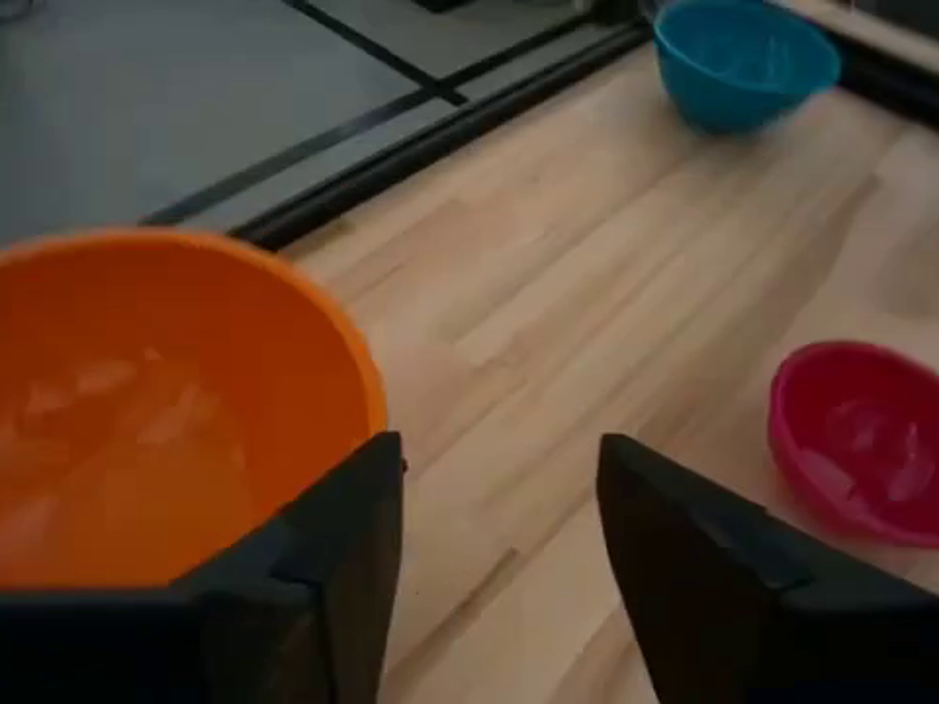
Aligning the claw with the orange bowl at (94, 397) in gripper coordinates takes 18.6 cm to the left and 6.7 cm down.
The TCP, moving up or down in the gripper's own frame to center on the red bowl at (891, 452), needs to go 10.8 cm down.
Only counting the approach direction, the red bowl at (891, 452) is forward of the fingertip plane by 20.6 cm.
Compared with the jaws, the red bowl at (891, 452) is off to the right.
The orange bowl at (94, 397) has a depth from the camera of 30.6 cm.
